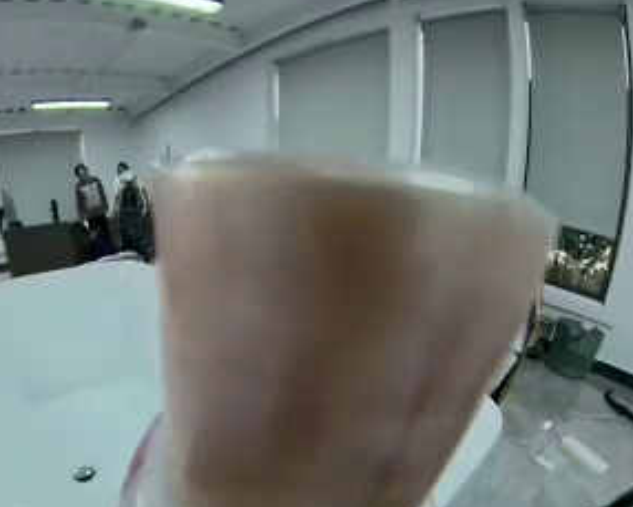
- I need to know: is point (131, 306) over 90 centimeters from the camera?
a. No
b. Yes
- b. Yes
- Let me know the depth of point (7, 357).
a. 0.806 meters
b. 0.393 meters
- a. 0.806 meters
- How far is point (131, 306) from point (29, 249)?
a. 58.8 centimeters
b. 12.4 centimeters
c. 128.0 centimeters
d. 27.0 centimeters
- c. 128.0 centimeters
